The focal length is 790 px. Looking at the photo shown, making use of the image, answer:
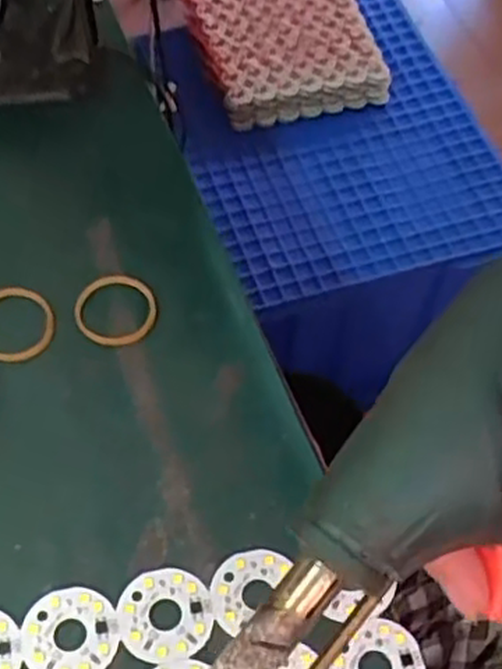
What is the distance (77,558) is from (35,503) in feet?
0.085

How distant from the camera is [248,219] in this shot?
998mm

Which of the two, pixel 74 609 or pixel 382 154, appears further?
pixel 382 154

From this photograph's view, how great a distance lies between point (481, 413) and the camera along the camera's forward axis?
17.6cm

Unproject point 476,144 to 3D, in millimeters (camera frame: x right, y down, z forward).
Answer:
(290, -239, 1075)

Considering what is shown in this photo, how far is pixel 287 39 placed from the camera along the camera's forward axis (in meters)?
1.113

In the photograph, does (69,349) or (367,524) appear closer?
(367,524)

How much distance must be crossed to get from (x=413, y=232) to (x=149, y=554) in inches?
31.31

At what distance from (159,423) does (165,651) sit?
0.274ft

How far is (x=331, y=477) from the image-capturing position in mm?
183

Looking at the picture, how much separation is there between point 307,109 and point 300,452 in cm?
87.8

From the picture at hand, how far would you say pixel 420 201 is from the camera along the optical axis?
1025 millimetres

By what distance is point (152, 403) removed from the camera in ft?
0.951

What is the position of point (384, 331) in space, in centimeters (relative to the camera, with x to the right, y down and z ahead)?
(16.1, -0.1, 97.1)

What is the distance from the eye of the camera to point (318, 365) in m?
0.992

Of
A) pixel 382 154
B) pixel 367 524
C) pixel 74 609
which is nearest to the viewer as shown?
pixel 367 524

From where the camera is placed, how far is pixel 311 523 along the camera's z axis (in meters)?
0.179

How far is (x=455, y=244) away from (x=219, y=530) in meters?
0.774

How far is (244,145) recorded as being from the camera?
1.079 meters

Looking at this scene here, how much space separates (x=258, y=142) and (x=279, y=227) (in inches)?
5.98

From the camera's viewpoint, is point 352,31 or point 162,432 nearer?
point 162,432

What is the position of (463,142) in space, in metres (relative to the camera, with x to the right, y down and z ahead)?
(0.273, -0.240, 1.071)

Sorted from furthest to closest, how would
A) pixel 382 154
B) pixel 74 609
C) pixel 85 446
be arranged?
pixel 382 154 > pixel 85 446 > pixel 74 609
